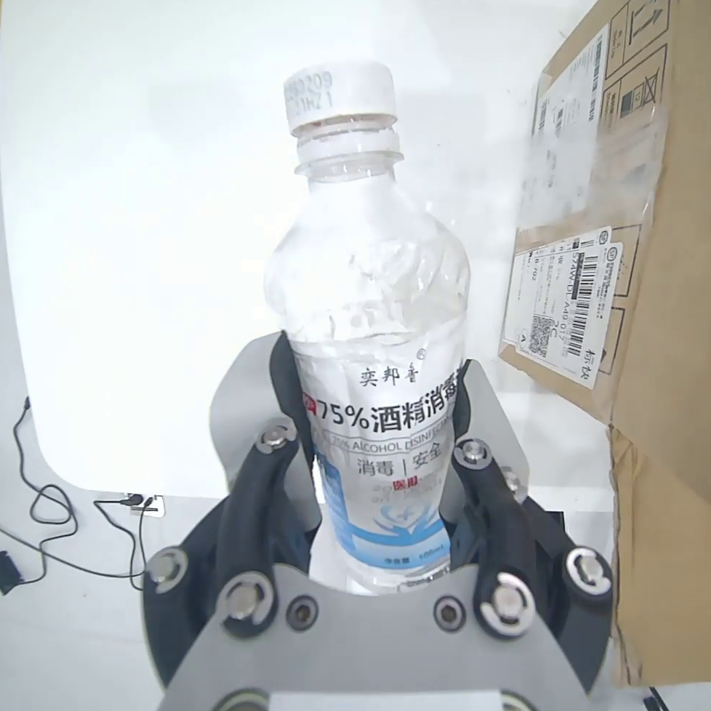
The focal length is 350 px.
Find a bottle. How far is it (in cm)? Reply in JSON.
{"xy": [368, 280], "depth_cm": 9.3}
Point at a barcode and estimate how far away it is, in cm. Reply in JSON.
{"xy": [587, 275], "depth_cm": 18.3}
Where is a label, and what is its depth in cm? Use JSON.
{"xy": [562, 304], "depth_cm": 20.9}
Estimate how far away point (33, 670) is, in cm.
112.0
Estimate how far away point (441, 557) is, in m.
0.140
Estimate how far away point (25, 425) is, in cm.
94.1
